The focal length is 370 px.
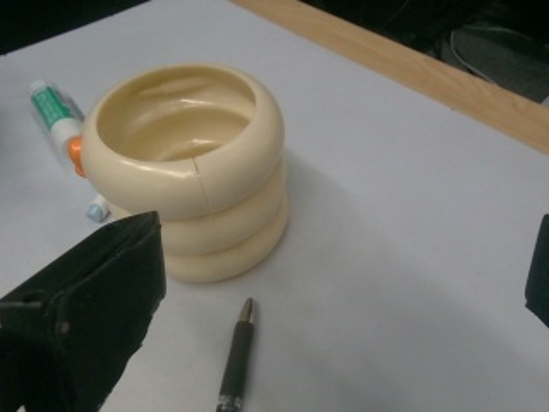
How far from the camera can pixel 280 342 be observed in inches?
8.38

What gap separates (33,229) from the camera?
0.899 feet

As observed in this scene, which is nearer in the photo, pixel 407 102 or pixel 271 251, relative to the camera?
pixel 271 251

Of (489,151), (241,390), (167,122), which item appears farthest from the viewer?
(489,151)

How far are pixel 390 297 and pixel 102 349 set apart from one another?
0.620 feet

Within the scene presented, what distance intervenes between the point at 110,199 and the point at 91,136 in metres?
0.030

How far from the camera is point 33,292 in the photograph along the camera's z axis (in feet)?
0.197

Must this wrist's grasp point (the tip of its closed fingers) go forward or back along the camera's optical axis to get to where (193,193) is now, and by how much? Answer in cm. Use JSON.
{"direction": "forward", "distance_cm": 5.9}

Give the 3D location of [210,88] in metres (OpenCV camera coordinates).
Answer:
(-0.037, -0.069, 0.222)

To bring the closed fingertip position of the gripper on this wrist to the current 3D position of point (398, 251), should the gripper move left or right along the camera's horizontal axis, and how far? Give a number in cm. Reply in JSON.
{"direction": "right", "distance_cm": 6.5}

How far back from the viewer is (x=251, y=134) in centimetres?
17.6

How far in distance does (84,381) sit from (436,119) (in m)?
0.331

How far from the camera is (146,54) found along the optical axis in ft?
1.360

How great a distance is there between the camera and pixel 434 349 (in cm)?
20.3

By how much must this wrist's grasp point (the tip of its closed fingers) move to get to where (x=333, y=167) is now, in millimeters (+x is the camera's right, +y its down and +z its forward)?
(29, -37, 183)

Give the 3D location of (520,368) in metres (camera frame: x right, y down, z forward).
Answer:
(0.135, 0.089, 0.193)

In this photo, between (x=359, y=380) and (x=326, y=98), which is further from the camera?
(x=326, y=98)

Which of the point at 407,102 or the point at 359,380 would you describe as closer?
the point at 359,380

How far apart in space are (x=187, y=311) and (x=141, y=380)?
0.042 m

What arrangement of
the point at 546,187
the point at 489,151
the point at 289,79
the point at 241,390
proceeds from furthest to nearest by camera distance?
1. the point at 289,79
2. the point at 489,151
3. the point at 546,187
4. the point at 241,390

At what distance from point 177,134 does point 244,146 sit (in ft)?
0.272

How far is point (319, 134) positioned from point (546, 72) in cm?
159.9

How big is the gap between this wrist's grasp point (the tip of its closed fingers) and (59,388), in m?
0.076

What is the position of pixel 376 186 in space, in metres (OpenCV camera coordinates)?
(0.078, -0.015, 0.279)

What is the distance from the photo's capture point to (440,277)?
0.230 metres

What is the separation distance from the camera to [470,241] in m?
0.244

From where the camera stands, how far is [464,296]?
22.0 cm
